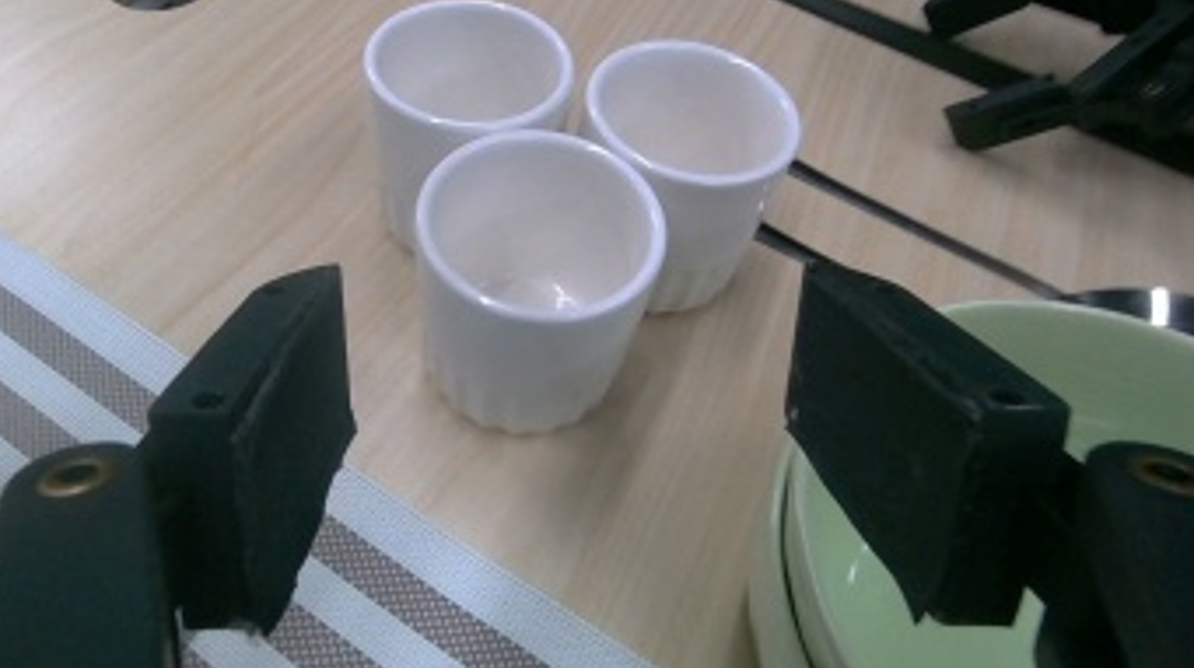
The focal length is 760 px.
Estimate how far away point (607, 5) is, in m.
0.371
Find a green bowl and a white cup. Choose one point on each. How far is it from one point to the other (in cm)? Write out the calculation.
Green bowl: pixel (1143, 382), depth ~ 17.1 cm
White cup: pixel (540, 229), depth ~ 23.1 cm
Difference across the image ~ 13.9 cm
Depth difference = 23.1 - 17.1 = 6.0 cm
Distance = sqrt(difference across the image**2 + depth difference**2) = sqrt(13.9**2 + 6.0**2) = 15.1 cm
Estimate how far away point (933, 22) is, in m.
0.370
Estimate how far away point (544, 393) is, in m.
0.204
